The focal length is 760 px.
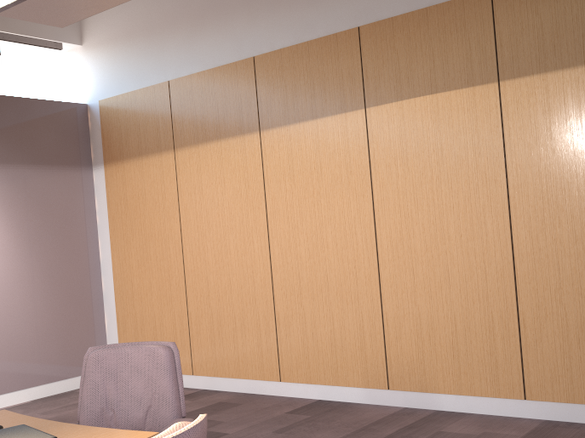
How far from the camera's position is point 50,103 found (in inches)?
306

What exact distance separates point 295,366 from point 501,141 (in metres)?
2.59

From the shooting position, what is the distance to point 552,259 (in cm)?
527

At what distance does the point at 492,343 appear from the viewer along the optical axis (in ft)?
18.2

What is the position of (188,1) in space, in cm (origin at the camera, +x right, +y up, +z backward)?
(-99, 208, -721)

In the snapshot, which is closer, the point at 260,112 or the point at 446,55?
the point at 446,55

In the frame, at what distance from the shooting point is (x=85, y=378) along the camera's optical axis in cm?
359

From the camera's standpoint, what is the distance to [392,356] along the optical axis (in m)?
6.02

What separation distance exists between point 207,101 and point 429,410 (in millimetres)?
3417

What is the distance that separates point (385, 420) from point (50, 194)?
418 centimetres

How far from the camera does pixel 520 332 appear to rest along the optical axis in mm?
5411

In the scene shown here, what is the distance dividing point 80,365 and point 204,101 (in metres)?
3.07

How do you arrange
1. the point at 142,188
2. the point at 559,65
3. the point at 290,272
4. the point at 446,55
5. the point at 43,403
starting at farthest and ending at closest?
the point at 142,188 → the point at 43,403 → the point at 290,272 → the point at 446,55 → the point at 559,65

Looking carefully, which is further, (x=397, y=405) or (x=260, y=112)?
(x=260, y=112)

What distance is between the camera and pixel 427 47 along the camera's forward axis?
18.9 feet

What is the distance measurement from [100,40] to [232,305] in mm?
3252

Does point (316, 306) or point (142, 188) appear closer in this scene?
point (316, 306)

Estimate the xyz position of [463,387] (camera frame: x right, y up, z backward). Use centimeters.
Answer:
(127, -125, -568)

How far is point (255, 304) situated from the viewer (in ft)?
22.4

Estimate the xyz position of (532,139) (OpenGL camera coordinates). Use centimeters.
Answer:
(164, 55, -533)

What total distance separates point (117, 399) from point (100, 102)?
509 cm

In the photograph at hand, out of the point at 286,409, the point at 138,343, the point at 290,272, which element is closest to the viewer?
the point at 138,343

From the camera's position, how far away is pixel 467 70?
559cm
